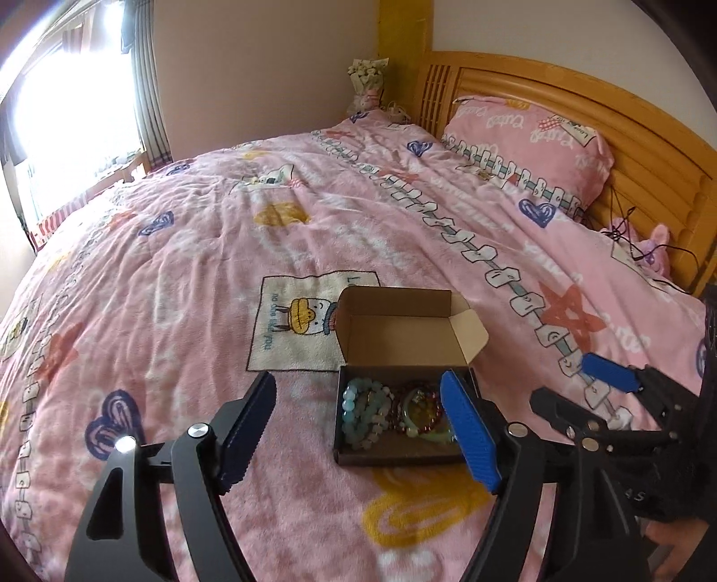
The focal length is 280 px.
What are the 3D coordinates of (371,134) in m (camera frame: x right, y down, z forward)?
(0.066, -0.760, 1.036)

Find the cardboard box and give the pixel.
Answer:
(403, 452)

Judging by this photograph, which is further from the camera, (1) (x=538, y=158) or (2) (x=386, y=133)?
(2) (x=386, y=133)

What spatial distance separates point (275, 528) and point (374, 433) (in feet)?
0.481

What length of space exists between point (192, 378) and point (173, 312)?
13.9 cm

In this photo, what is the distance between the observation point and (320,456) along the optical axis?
0.810 feet

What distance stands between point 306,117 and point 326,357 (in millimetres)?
1751

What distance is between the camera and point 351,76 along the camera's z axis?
1298mm

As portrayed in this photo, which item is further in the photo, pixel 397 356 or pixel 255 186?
pixel 255 186

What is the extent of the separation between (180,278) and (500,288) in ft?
1.842

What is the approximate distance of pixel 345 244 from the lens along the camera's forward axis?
19.17 inches

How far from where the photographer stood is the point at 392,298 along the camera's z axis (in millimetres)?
375

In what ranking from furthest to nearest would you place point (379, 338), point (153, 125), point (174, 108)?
1. point (153, 125)
2. point (174, 108)
3. point (379, 338)

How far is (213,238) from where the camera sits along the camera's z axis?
0.516 metres

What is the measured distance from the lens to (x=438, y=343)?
13.01 inches

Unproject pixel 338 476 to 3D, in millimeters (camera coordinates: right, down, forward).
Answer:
(-18, 165, 234)

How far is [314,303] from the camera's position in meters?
0.396

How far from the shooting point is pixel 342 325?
1.057 ft
